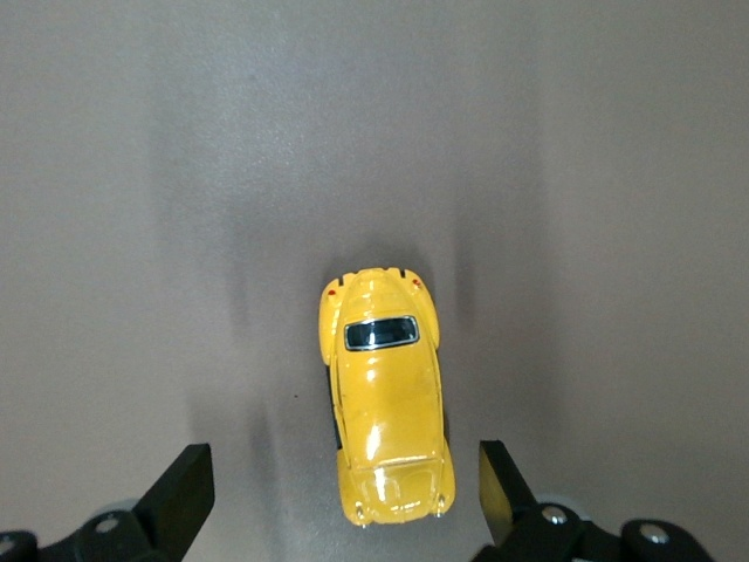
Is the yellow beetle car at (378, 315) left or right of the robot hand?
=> right
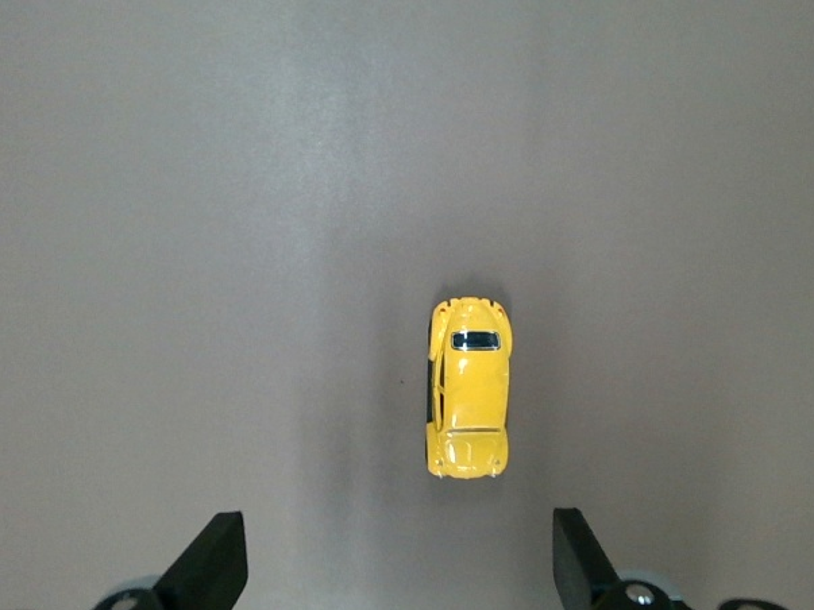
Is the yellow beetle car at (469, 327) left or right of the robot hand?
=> right
